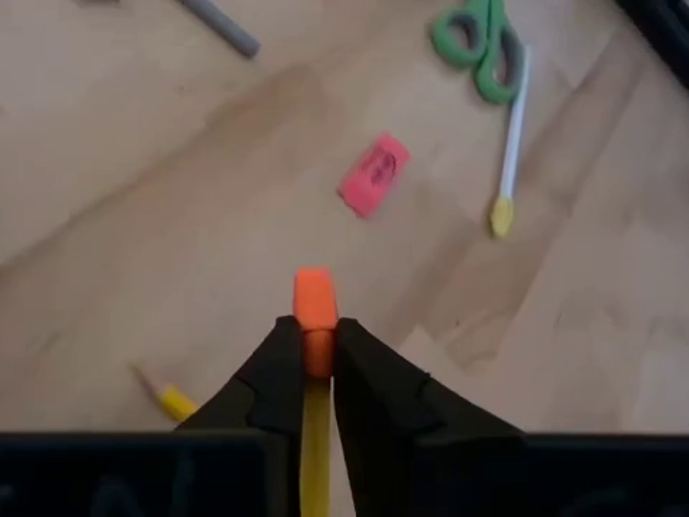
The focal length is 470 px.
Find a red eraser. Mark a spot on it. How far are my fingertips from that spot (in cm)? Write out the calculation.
Where the fingertips would meet: pixel (321, 344), depth ≈ 11.0 cm
Red eraser: pixel (372, 177), depth ≈ 24.2 cm
Forward = object depth − fingertip depth = 24.2 − 11.0 = 13.2 cm
Right of the fingertips ≈ 3.9 cm
Down from the fingertips ≈ -6.3 cm
Total distance = √(forward² + right² + down²) = √(13.2² + 3.9² + (-6.3)²) = 15.1 cm
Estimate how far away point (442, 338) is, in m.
0.237
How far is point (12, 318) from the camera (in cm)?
16.2
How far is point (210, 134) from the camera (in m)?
0.216
